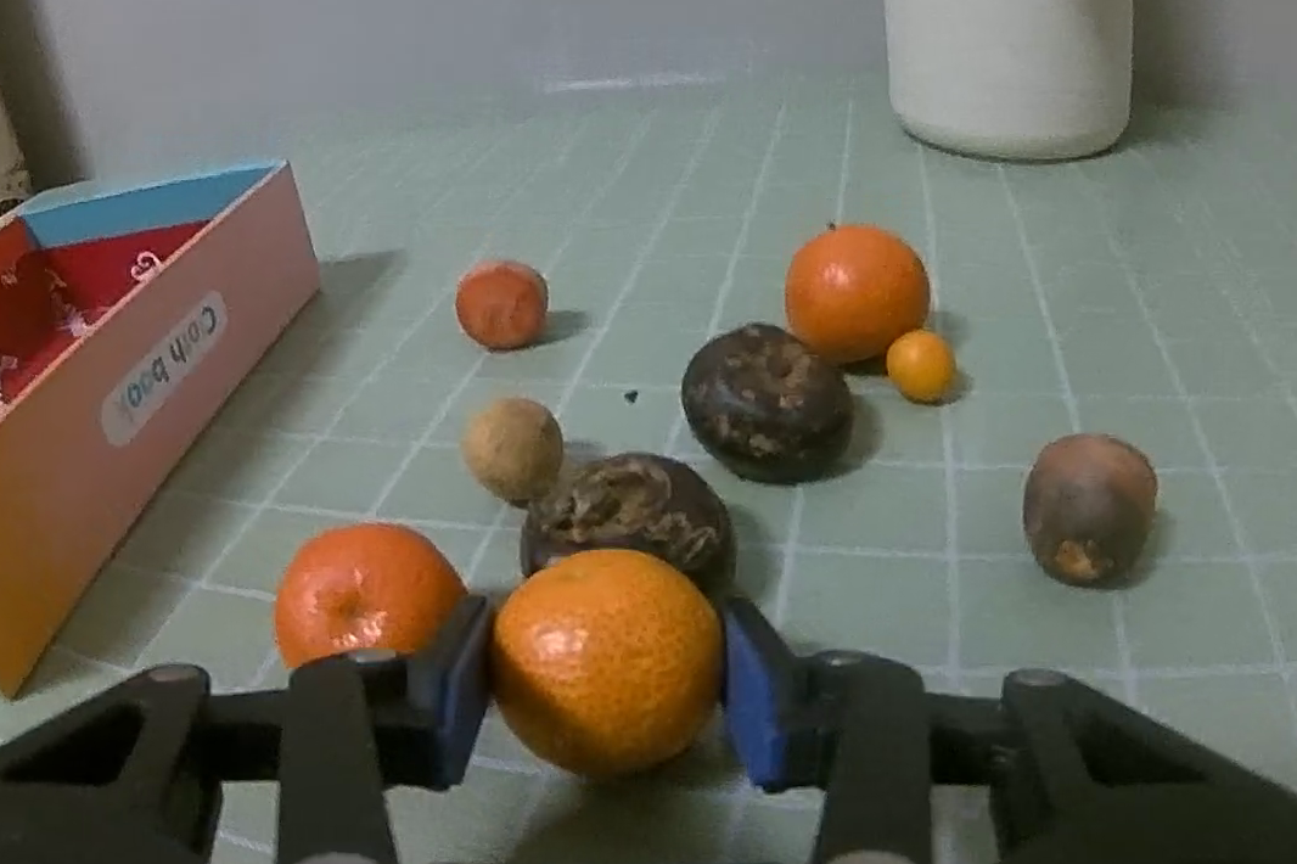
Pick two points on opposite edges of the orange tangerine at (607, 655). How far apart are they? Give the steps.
True size ≈ 3.5 cm
Edges: (607, 549), (607, 780)
Apparent size = 780 - 549 = 231 px
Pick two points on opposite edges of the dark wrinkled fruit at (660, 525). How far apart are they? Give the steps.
True size ≈ 4.3 cm
Edges: (530, 506), (735, 536)
Apparent size = √((735 - 530)² + (536 - 506)²) = 207 px
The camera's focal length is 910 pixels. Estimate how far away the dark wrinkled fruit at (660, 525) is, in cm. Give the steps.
Distance = focal length · true size / apparent size = 910 · 4.3 / 207 = 18.9 cm
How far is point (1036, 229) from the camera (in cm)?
33.0
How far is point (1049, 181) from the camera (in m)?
0.367
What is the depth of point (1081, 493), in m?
0.167
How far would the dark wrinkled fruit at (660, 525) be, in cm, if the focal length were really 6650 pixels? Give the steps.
Distance = focal length · true size / apparent size = 6650 · 4.3 / 207 = 138.1 cm
